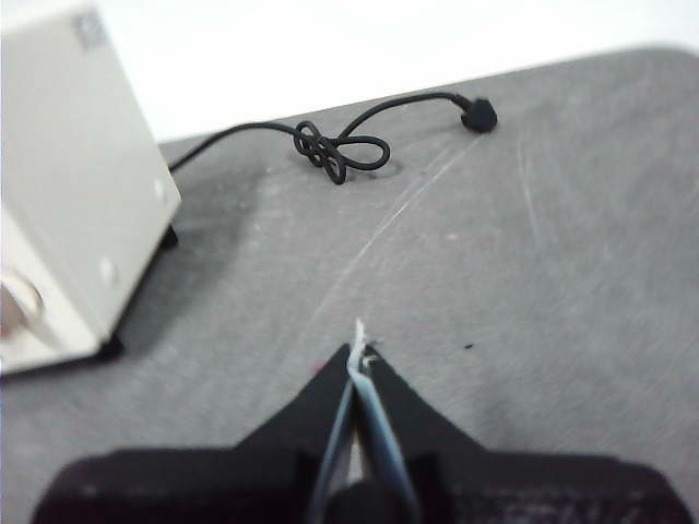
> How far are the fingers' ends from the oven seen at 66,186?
25.8 centimetres
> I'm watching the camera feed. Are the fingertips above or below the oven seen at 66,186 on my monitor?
below
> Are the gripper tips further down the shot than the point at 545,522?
no
